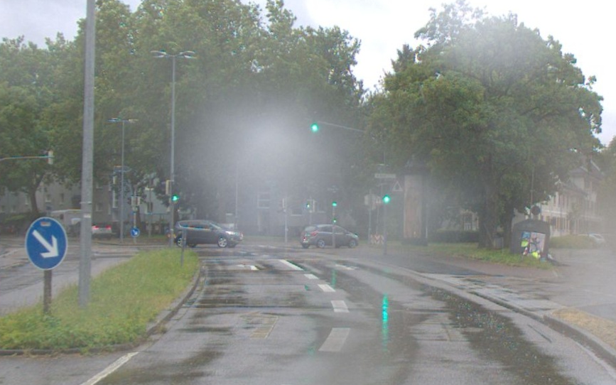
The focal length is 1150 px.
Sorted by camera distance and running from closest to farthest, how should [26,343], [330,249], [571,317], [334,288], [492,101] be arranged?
[26,343] < [571,317] < [334,288] < [492,101] < [330,249]

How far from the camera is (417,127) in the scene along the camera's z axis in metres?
54.0

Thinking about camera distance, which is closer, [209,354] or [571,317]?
[209,354]

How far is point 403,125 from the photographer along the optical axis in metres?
57.3

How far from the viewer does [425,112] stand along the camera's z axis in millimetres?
52028

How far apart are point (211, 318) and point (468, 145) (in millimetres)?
31485

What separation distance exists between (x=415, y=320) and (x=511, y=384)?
178ft

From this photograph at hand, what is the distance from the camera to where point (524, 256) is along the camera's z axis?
41.4 m

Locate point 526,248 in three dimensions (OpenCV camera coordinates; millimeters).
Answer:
(7891, 1919, 41016)

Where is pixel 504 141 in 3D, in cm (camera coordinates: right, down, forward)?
(806, -198, 4658)

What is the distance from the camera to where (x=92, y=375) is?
446 inches

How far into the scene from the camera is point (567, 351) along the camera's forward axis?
13.4m

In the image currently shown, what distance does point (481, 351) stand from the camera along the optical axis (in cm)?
1326

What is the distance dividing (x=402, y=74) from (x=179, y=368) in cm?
4060

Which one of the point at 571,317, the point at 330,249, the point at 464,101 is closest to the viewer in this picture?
the point at 571,317

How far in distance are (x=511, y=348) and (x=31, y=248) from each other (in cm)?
585

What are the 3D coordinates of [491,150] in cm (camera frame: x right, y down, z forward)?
(836, -181, 5180)

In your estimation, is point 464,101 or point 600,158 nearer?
point 464,101

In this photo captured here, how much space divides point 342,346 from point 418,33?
39.4 m

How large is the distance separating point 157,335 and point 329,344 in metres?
2.44

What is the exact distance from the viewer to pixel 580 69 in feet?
161

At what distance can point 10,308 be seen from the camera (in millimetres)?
14906
